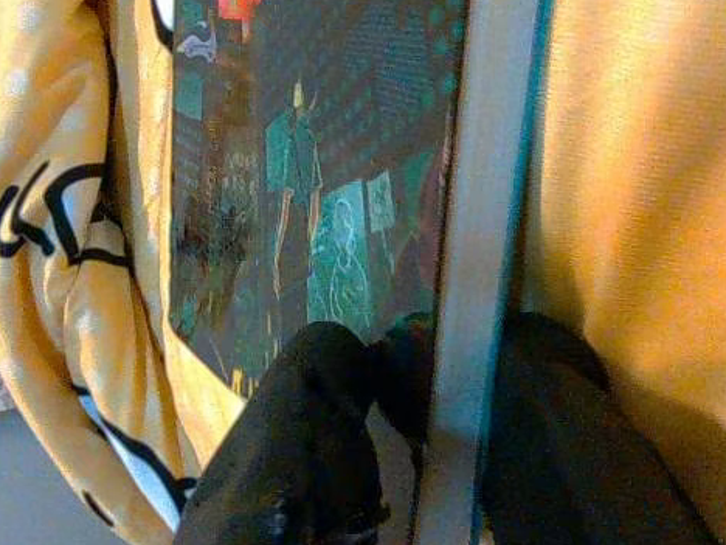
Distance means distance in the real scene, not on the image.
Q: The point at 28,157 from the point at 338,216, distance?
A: 18.0 cm.
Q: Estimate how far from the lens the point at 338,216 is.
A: 11.8 cm.
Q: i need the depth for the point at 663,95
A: 6.8 cm.
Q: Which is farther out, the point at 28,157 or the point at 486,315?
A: The point at 28,157.
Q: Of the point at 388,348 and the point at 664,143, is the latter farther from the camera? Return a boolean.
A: False
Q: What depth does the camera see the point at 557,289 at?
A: 8.7 cm.
